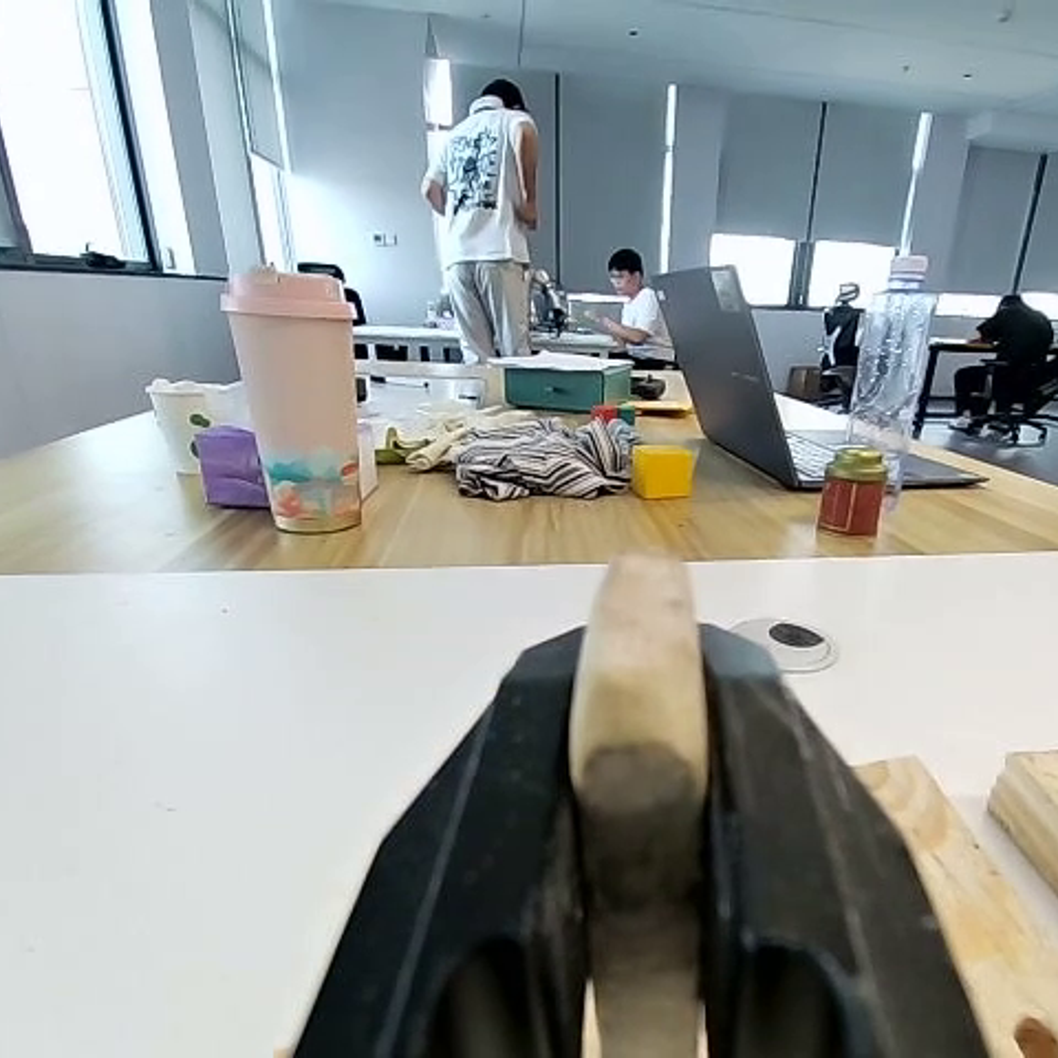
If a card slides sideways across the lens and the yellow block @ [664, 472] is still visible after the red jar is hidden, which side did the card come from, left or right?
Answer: right
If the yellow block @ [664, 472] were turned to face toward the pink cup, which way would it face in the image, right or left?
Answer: left
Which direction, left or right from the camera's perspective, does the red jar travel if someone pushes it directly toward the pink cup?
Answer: left
